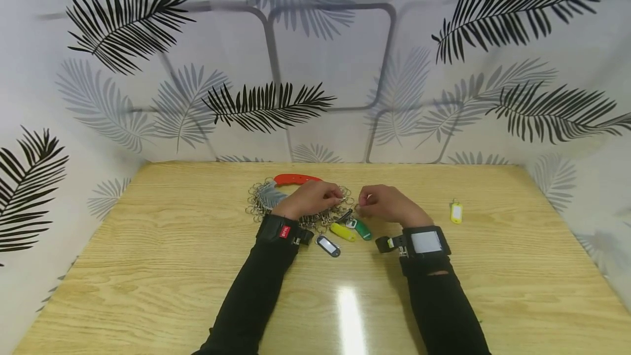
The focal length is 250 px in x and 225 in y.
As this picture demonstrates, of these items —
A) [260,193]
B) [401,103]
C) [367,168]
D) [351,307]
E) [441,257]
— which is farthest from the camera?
[367,168]

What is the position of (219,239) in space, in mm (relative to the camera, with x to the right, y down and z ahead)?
(-199, 143, 530)

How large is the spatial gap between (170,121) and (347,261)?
0.505m

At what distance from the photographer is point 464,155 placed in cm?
64.1

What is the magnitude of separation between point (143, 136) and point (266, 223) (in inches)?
16.39

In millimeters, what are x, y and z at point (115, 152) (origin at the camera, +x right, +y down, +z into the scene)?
(-472, -68, 604)

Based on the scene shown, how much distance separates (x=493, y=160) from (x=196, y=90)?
0.716 metres

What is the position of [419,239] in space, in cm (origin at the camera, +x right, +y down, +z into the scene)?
(15.9, 10.3, 38.4)

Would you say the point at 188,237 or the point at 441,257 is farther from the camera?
the point at 188,237

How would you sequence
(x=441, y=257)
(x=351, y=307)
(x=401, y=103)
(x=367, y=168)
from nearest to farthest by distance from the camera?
(x=441, y=257) → (x=351, y=307) → (x=401, y=103) → (x=367, y=168)

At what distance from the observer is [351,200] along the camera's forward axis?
1.920 ft

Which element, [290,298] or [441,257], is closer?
[441,257]

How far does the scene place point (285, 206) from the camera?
448mm

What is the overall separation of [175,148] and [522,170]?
2.877 feet

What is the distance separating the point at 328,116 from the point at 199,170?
1.237 ft

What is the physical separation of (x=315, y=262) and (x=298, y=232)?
0.089 metres

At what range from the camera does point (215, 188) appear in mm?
624

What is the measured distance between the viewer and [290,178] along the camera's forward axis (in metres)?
0.623

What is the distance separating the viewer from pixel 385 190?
17.96 inches

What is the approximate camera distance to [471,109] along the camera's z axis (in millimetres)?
547

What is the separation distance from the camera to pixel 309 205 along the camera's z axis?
45.3 cm

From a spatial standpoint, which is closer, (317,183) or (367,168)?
(317,183)

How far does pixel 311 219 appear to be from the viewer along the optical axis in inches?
21.45
